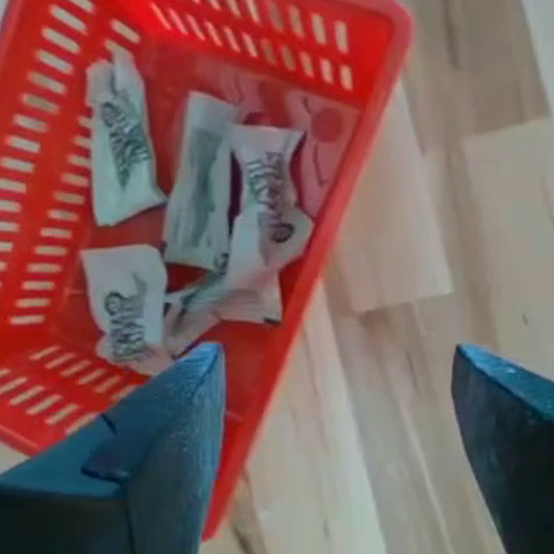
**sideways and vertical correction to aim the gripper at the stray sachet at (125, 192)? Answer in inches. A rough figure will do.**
3 to the left / 0 up

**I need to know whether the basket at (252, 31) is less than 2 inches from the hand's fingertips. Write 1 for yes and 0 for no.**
0

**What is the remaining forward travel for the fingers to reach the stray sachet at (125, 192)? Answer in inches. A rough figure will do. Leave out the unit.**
4

